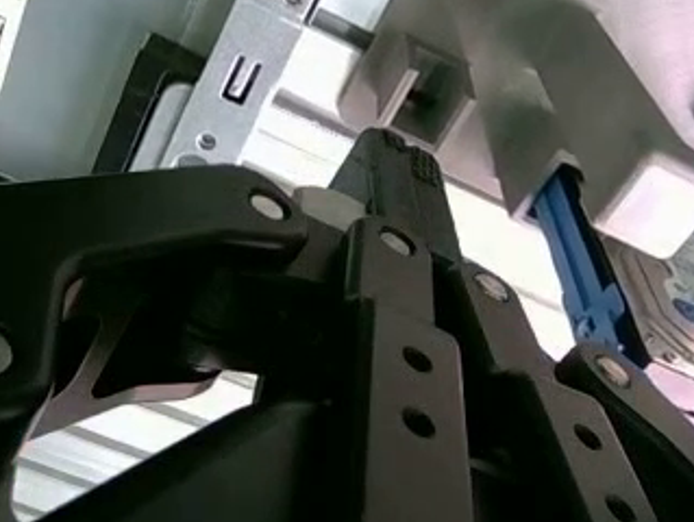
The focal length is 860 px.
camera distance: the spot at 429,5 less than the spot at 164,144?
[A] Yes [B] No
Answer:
B
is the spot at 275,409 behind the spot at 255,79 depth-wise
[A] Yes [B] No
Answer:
B
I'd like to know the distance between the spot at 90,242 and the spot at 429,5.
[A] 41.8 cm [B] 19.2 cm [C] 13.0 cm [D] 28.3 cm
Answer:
D
